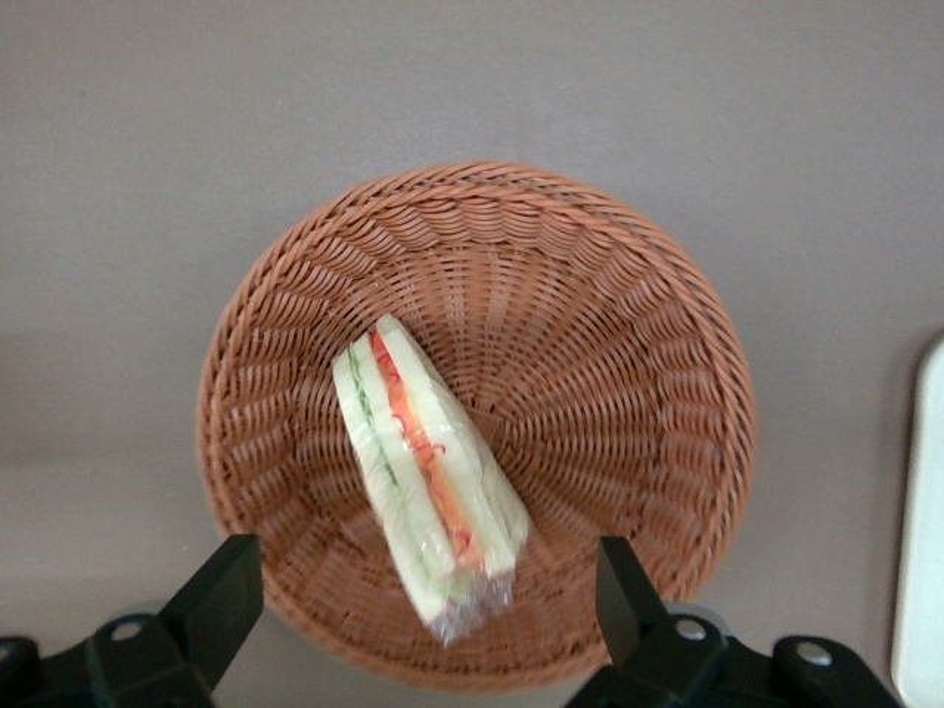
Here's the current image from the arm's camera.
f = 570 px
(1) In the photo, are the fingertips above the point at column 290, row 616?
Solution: Yes
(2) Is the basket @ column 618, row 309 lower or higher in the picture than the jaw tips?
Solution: Higher
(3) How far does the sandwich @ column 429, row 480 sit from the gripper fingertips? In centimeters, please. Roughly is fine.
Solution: 9 centimeters
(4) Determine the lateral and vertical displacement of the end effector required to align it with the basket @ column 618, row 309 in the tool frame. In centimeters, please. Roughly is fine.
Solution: Right 9 centimeters, up 5 centimeters
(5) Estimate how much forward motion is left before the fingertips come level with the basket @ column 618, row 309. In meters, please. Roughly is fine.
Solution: 0.17 meters
